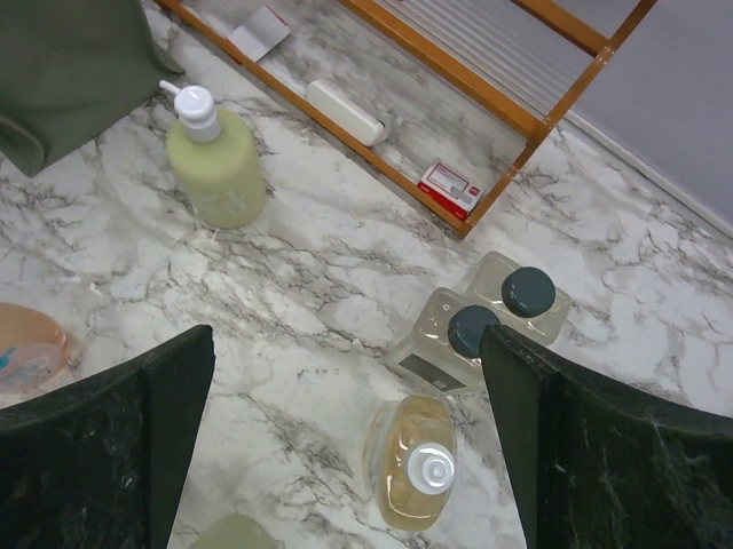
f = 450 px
Q1. What's the camera's distance to point <62, 516>? I need it in cm.
A1. about 7.4 cm

Q2. Which is at less depth: point <542, 58> or point <592, 491>?
A2. point <592, 491>

Q3. How far is point <597, 344> located from point <469, 247>? I need it in cm.
A3. about 17.9 cm

Q4. the depth at point <597, 344>? I need it in cm.
A4. about 50.0 cm

Q5. Depth to point <469, 247>, please. I need it in cm.
A5. about 52.0 cm

Q6. Give me the depth of point <383, 526>. I need it in cm.
A6. about 42.2 cm

Q7. what is distance of point <167, 281> to the camera
I need it in cm.
A7. about 47.1 cm

